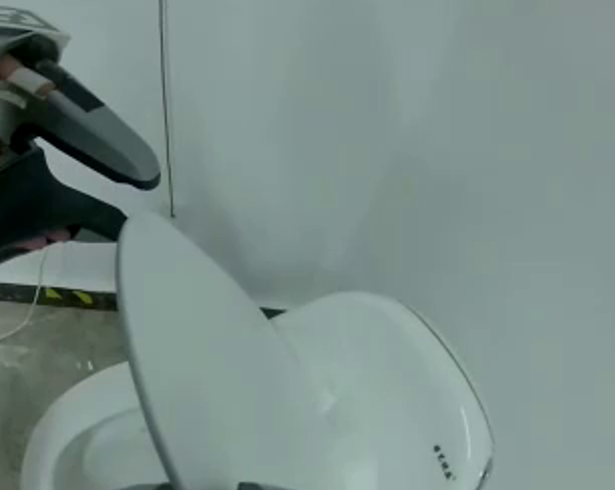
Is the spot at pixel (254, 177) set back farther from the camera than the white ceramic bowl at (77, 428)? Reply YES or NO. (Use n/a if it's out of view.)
YES
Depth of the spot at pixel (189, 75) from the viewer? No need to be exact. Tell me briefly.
About 28 in from the camera.
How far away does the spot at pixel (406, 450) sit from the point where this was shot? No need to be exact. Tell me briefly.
That's 14 in.
